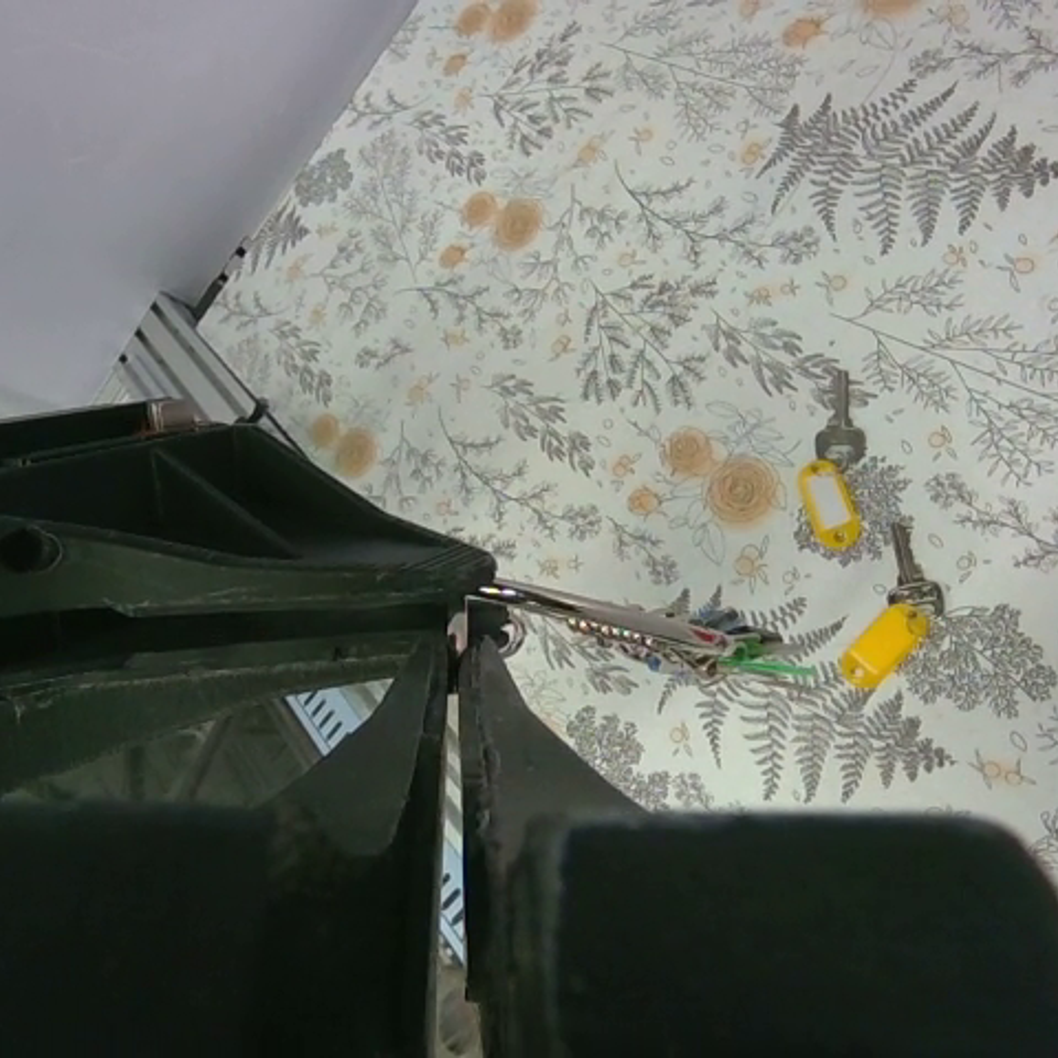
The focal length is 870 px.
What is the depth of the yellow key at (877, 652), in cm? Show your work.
Actual size ≈ 5.0 cm
Opposite edges: (849, 681), (922, 608)
Size in the image = √((922 - 849)² + (681 - 608)²) = 103 px
Depth = focal length × actual size / size in the image = 870 × 5.0 / 103 = 42.2 cm
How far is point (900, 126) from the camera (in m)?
0.476
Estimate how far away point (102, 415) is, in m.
0.197
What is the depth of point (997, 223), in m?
0.439
